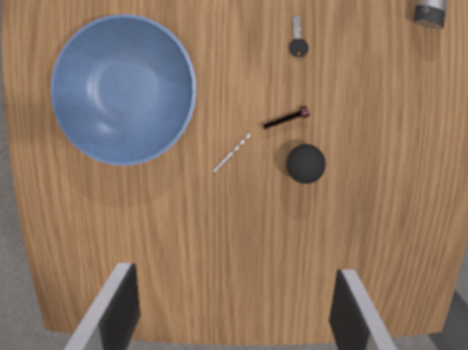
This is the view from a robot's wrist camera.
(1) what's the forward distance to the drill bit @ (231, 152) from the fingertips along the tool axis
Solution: 0.268 meters
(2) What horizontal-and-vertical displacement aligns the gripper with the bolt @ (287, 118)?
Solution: Right: 0.047 meters / up: 0.035 meters
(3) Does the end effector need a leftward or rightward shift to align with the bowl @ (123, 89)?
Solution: Left
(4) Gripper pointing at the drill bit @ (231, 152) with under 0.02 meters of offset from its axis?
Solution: Yep
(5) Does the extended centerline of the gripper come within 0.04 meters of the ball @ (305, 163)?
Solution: Nope
